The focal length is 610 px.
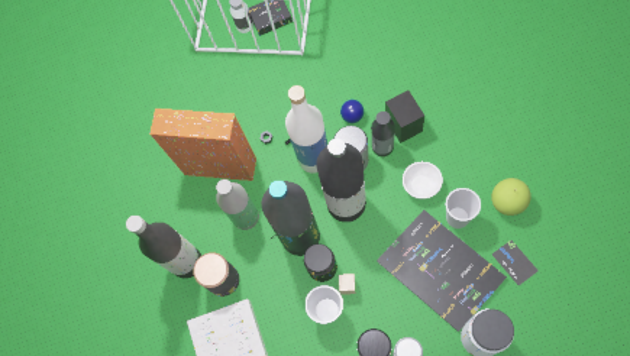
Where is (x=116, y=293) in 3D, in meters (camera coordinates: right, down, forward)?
(-0.447, 0.260, 1.341)

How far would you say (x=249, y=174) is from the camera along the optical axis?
137.2cm

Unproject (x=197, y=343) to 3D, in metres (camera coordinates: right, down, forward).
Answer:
(-0.247, 0.350, 1.248)

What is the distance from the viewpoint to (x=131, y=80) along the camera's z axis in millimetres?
1538

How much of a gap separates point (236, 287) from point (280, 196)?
34.9cm

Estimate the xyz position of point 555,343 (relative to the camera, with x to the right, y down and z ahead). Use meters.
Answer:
(0.487, 0.336, 1.205)

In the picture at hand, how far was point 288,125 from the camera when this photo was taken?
1.22 metres

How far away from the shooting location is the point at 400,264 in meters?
1.29

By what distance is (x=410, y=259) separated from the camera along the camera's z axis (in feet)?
4.23

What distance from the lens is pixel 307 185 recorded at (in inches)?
54.57

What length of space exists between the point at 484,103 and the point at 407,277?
0.45m

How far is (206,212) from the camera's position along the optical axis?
1.39 metres

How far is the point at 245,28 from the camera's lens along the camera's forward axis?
1535 millimetres

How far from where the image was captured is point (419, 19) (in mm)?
1512

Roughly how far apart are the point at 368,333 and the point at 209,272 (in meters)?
0.35
